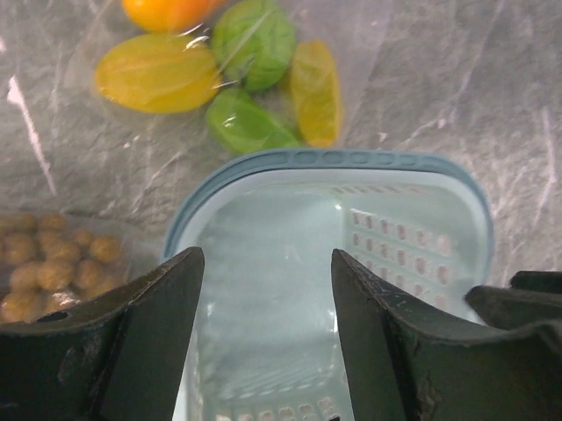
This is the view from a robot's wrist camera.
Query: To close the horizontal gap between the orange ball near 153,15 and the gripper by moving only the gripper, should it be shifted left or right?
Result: left
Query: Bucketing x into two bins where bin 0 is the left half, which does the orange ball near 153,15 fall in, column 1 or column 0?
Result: column 0
